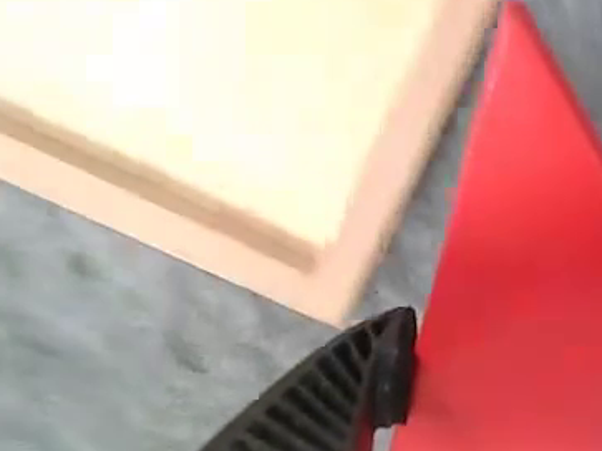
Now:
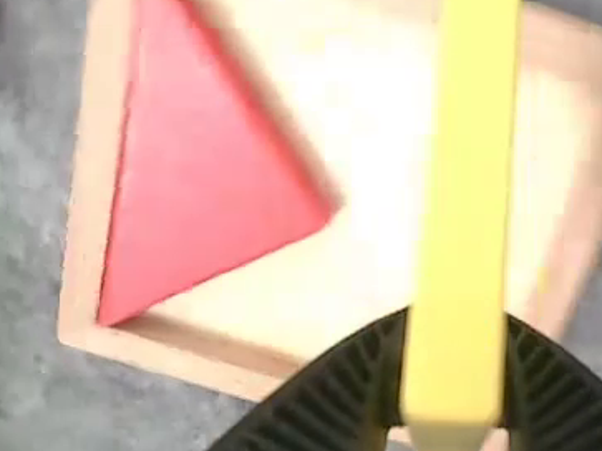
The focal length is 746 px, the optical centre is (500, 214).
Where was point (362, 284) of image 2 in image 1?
[289, 171]
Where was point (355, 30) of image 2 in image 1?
out of view
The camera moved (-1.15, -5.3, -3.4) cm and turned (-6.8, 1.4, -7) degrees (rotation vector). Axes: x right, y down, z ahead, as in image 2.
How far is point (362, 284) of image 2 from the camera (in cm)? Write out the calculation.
Match in image 1: (289, 171)
Lens distortion: small
Without the rotation = (289, 171) rotated by (6.8, -1.4, 7) degrees = (278, 53)
Parallax in y = 53 - 284 = -231 px
Pixels from centre = 53 - 214 = -161 px
Depth = (focal length × move down - pixels from centre × move ahead) / parallax = (746 × (-5.3) - (-161) × (-3.4)) / (-231) = (-3953.8 - 547.4) / (-231) = -4501.2 / (-231) = 19.5 cm
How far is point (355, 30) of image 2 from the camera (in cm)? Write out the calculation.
Match in image 1: out of view, so can't triangulate
Depth by eye ≈ 16.8 cm
